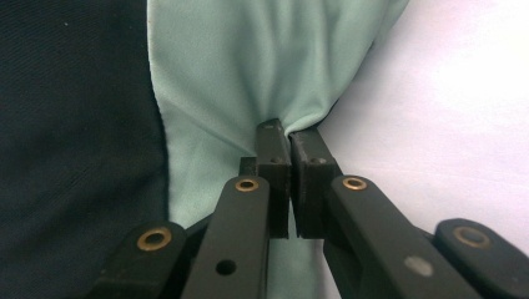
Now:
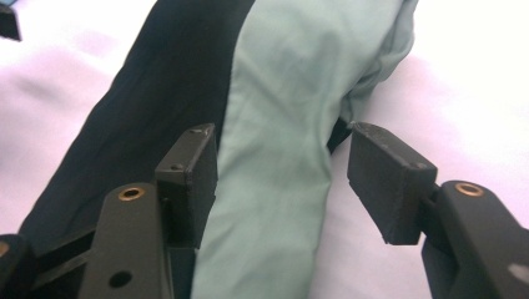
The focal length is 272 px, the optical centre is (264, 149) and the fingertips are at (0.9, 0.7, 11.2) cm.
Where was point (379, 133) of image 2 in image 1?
[303, 132]
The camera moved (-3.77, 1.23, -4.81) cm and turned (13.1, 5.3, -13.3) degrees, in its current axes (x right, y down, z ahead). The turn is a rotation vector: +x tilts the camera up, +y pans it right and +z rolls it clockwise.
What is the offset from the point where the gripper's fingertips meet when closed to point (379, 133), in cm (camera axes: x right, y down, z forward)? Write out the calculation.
Match in image 1: (303, 132)
Lens distortion: small
With the camera's turn undone = (303, 132) rotated by (-13.1, -5.3, 13.3) degrees = (274, 201)
Shift in x = 274 − 379 = -105 px
Pixels from centre = 274 − 264 = 10 px
Depth = (focal length × move right − pixels from centre × move ahead) ÷ shift = (272 × (-3.77) − 10 × (-4.81)) ÷ (-105) = (-1025.44 − (-48.1)) ÷ (-105) = -977.34 ÷ (-105) = 9.3 cm
Right of the camera = (x − centre x) × depth ÷ focal length = (379 − 264) × 9.3 ÷ 272 = 3.9 cm
Down from the camera = (y − centre y) × depth ÷ focal length = (133 − 149) × 9.3 ÷ 272 = -0.5 cm
From the fingertips = (right, down, depth) − fingertips = (3.9, -0.5, 9.3) − (0.9, 0.7, 11.2) = (3.0, -1.2, -1.9) cm
Between the fingers? maybe
